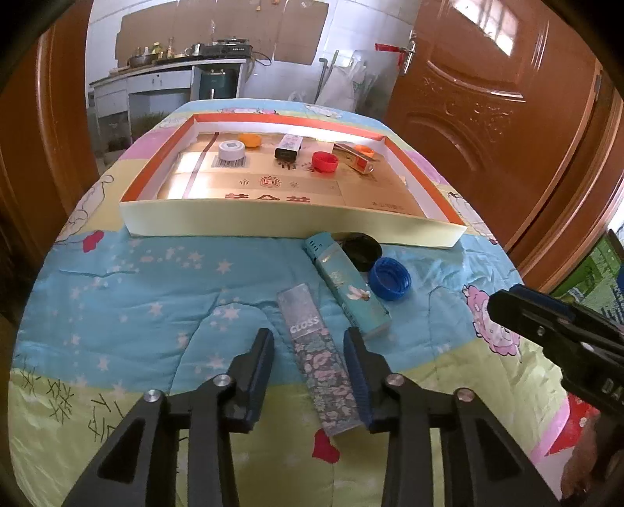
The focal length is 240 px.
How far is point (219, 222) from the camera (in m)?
0.15
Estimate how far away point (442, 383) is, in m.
0.13
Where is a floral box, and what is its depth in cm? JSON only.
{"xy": [318, 358], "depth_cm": 11.6}
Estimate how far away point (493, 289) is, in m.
0.20
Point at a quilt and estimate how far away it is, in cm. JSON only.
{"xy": [136, 296], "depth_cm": 12.1}
